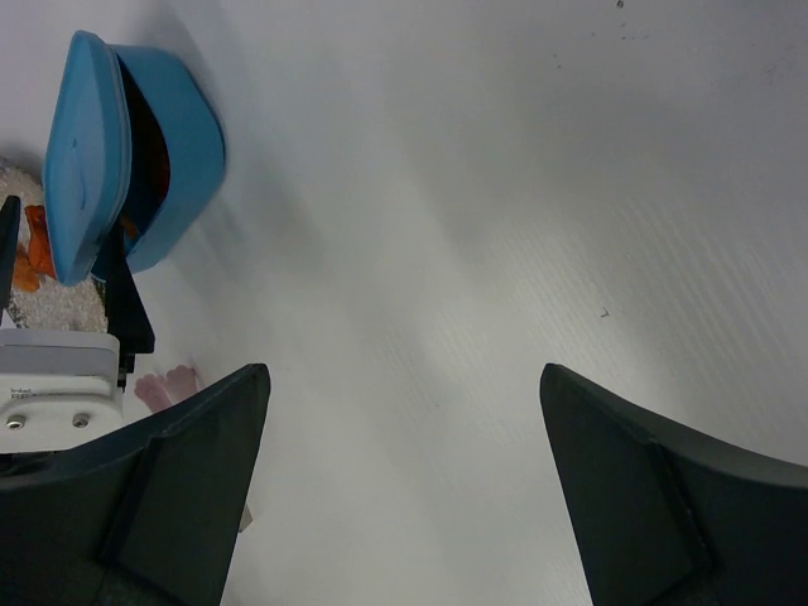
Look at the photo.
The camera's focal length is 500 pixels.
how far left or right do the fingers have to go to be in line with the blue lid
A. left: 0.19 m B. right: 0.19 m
A.
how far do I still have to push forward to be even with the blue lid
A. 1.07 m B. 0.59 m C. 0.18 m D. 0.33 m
C.
